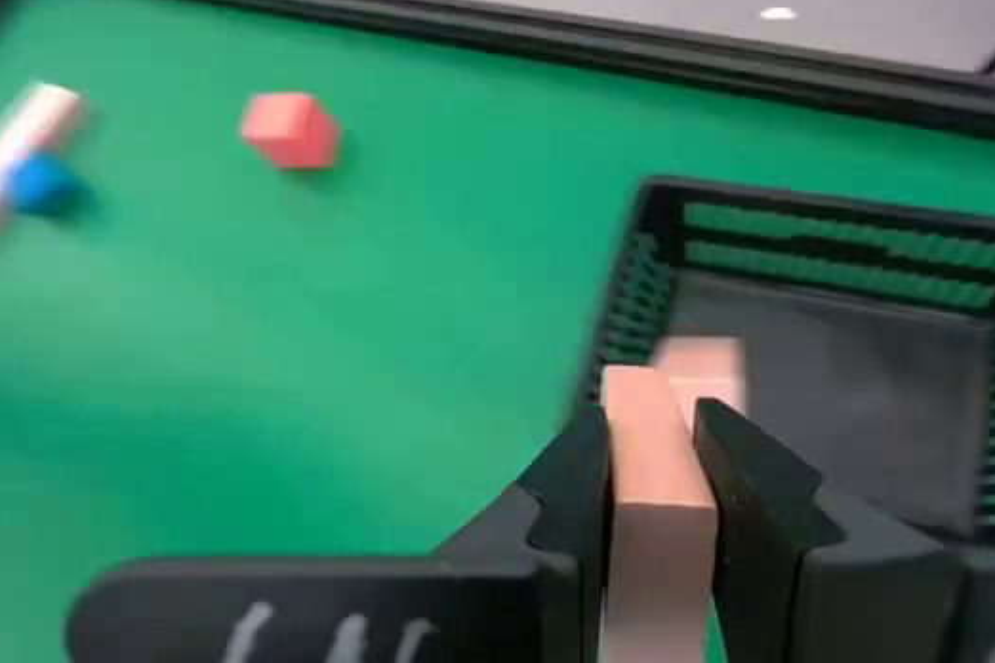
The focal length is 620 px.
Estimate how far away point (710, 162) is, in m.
0.29
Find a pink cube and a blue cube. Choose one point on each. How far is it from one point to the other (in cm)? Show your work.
Pink cube: at (292, 130), depth ≈ 32.6 cm
Blue cube: at (40, 180), depth ≈ 37.3 cm
Offset across the image ≈ 17.8 cm
Depth offset = 37.3 - 32.6 = 4.7 cm
Total distance = √(offset across the image² + depth offset²) = √(17.8² + 4.7²) = 18.4 cm
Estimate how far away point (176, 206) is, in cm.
36.7
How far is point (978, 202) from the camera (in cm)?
25.5
